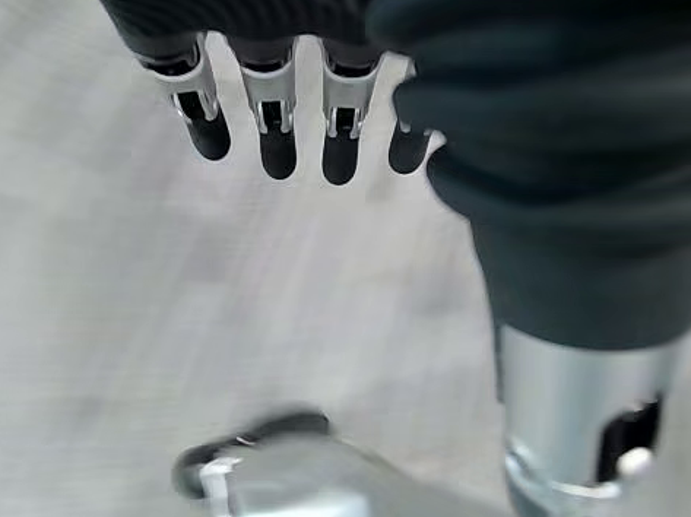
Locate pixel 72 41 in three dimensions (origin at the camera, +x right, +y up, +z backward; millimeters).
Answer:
(-409, 325, -673)

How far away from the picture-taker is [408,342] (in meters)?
0.60

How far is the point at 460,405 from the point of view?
0.59m

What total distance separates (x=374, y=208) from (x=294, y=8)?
0.59 m

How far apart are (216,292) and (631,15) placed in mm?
595

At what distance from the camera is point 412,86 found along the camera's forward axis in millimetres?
67

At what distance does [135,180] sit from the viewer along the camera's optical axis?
0.63 meters

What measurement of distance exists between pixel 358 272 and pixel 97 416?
368 millimetres

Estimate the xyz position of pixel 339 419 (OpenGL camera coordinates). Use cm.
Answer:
(-0.8, -19.8, -55.8)

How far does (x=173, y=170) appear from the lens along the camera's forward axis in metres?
0.65

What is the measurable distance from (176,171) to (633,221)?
0.66 m

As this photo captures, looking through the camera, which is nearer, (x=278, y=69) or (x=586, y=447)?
(x=586, y=447)

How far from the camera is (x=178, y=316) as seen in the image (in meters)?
0.58

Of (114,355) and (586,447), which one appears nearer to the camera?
(586,447)

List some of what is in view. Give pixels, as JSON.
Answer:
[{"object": "floor", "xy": [13, 324]}]

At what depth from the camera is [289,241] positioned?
639 millimetres

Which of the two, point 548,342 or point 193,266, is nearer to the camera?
point 548,342

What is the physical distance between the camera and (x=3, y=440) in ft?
1.67
